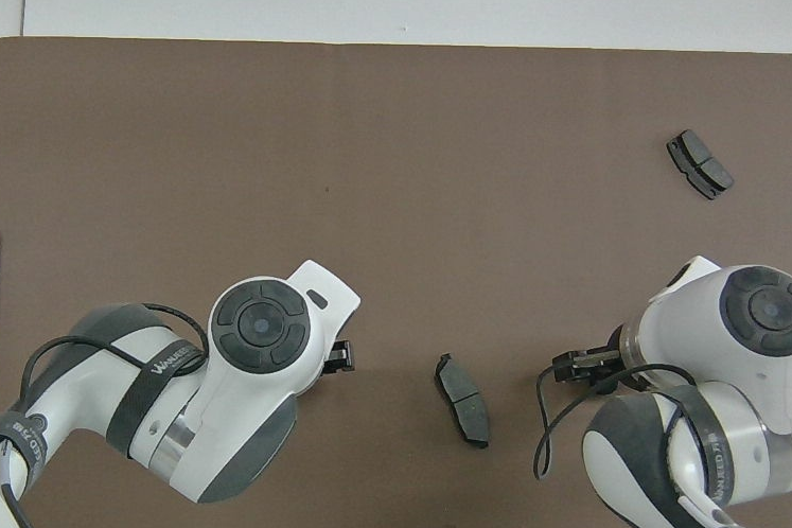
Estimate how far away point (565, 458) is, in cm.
85.9
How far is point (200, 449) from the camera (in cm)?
53.4
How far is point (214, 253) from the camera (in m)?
0.890
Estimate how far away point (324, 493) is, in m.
0.854
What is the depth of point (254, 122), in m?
0.920
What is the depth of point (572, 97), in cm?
92.2
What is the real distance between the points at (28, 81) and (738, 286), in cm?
83.2
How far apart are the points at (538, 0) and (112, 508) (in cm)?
83.2
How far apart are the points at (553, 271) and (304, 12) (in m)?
0.461
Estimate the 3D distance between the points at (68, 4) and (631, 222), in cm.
76.6
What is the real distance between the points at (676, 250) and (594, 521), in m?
0.345
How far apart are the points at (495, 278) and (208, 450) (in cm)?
48.8
